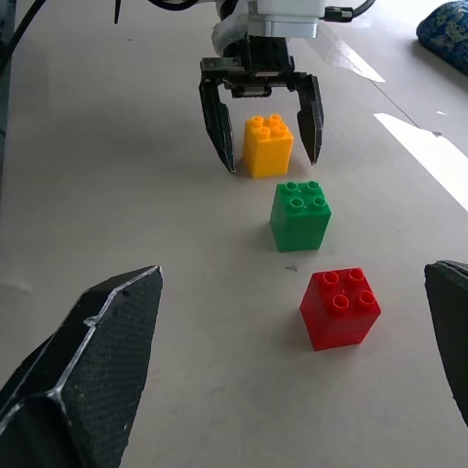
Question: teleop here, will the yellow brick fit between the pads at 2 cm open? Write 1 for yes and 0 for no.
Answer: 0

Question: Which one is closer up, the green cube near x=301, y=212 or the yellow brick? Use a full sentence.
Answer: Of the green cube near x=301, y=212 and the yellow brick, nearest the camera position is the green cube.

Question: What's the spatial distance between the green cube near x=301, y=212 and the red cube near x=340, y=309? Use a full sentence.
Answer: As the crow flies, the green cube near x=301, y=212 to the red cube near x=340, y=309 is 7.1 cm.

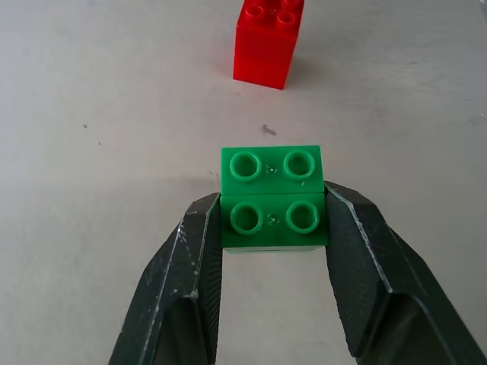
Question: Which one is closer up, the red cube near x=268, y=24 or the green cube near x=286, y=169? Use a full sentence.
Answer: Of the red cube near x=268, y=24 and the green cube near x=286, y=169, nearest the camera position is the green cube.

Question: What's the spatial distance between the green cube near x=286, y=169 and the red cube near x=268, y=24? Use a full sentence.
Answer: As the crow flies, the green cube near x=286, y=169 to the red cube near x=268, y=24 is 8.5 cm.

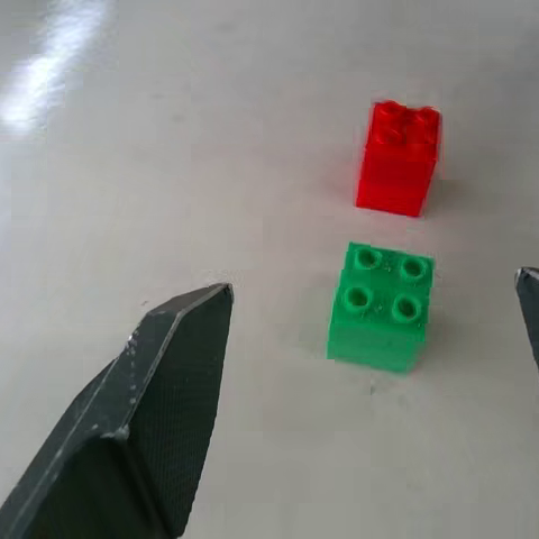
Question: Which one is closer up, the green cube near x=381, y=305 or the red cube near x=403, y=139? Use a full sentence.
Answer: Of the green cube near x=381, y=305 and the red cube near x=403, y=139, nearest the camera position is the green cube.

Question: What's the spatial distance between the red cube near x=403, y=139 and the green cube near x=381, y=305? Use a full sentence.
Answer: As the crow flies, the red cube near x=403, y=139 to the green cube near x=381, y=305 is 7.2 cm.

